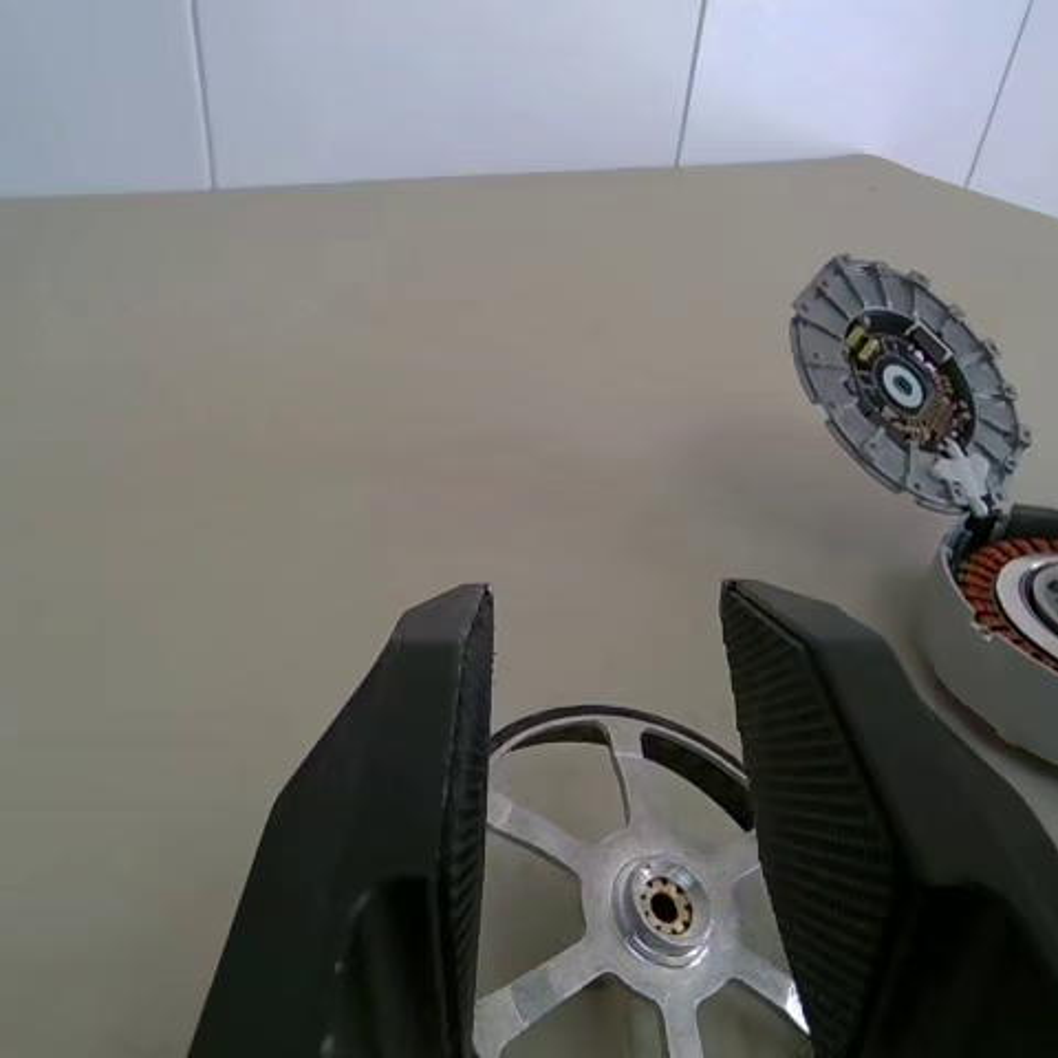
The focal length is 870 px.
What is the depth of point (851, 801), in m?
0.067
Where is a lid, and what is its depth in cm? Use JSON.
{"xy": [911, 391], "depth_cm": 26.1}
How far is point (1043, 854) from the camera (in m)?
0.063
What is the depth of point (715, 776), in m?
0.169
